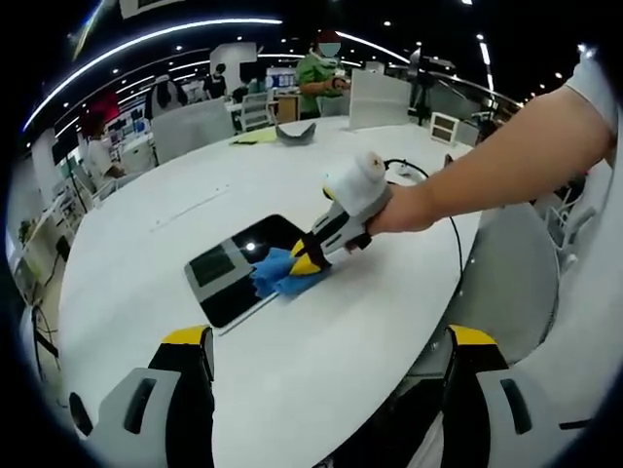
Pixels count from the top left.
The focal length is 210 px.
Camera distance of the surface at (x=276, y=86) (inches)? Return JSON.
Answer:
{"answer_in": 179.6}
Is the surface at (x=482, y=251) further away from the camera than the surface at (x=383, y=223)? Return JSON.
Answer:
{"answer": true}
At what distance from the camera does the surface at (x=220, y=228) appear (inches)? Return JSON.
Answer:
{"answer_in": 16.0}
